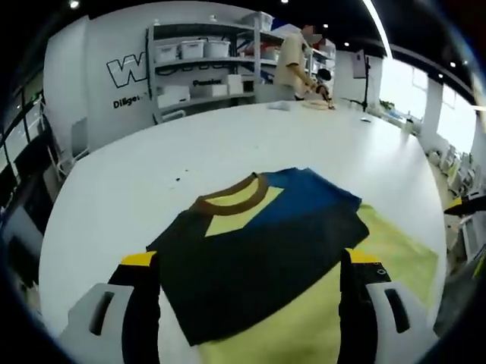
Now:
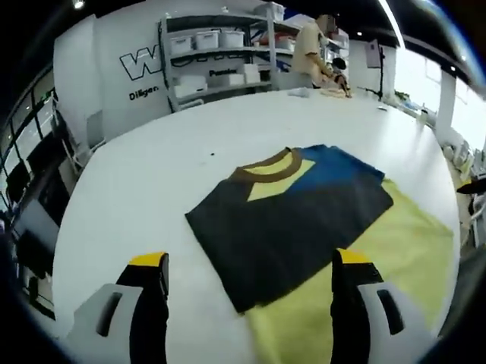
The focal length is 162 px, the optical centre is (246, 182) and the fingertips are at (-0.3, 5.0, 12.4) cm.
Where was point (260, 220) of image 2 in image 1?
[219, 257]
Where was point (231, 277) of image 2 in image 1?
[184, 312]
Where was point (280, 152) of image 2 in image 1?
[246, 177]
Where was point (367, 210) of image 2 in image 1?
[338, 243]
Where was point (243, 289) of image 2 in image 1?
[197, 324]
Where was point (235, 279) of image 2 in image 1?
[189, 315]
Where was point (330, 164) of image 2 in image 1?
[300, 190]
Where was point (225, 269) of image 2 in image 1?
[180, 304]
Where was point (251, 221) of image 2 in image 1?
[207, 259]
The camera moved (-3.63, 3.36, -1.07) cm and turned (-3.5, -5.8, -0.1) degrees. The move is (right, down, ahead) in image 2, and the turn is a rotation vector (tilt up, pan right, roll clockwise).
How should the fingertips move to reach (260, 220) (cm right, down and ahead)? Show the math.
Match in image 1: (219, 257)
Lens distortion: too large to triangulate
Depth by eye ≈ 19.9 cm
Right of the camera ≈ 1.8 cm
Down from the camera ≈ 4.8 cm
Offset = (right, down, depth) - fingertips = (1.8, 4.8, 19.9) - (-0.3, 5.0, 12.4) = (2.1, -0.2, 7.5) cm
Between the fingers? no
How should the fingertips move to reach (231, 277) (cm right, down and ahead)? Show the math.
Match in image 1: (184, 312)
Lens distortion: too large to triangulate
Depth by eye ≈ 14.3 cm
Right of the camera ≈ -1.6 cm
Down from the camera ≈ 9.7 cm
Offset = (right, down, depth) - fingertips = (-1.6, 9.7, 14.3) - (-0.3, 5.0, 12.4) = (-1.3, 4.7, 1.9) cm
Between the fingers? no
